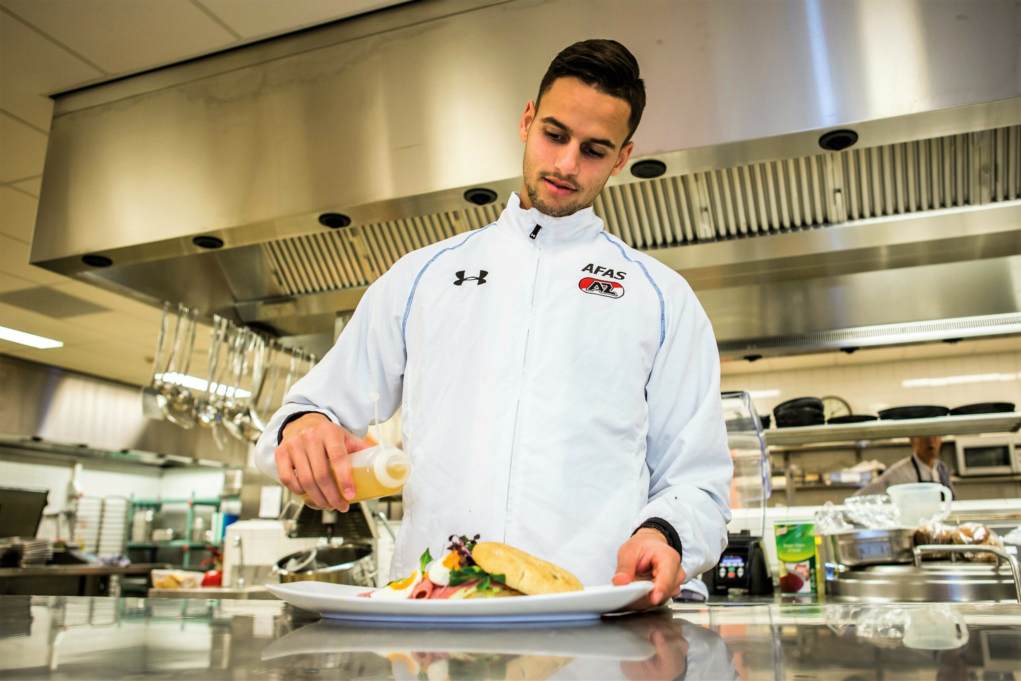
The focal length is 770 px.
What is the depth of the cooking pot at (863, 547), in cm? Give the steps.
Edges: (826, 548), (914, 546)
True span ≈ 24.6 cm
Apparent span = √((914 − 826)² + (548 − 546)²) = 88 px
Distance = focal length × true span ÷ apparent span = 770 × 24.6 ÷ 88 = 215.2 cm
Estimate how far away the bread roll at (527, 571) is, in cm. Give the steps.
Edges: (475, 545), (582, 590)
True span ≈ 11.2 cm
Apparent span = √((582 − 475)² + (590 − 545)²) = 116 px
Distance = focal length × true span ÷ apparent span = 770 × 11.2 ÷ 116 = 74.3 cm
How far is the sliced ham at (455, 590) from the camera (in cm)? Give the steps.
Edges: (430, 593), (475, 590)
True span ≈ 4.4 cm
Apparent span = √((475 − 430)² + (593 − 590)²) = 45 px
Distance = focal length × true span ÷ apparent span = 770 × 4.4 ÷ 45 = 75.3 cm
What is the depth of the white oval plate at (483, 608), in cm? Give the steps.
Edges: (269, 591), (649, 591)
True span ≈ 33.6 cm
Apparent span = 649 − 269 = 380 px
Distance = focal length × true span ÷ apparent span = 770 × 33.6 ÷ 380 = 68.1 cm
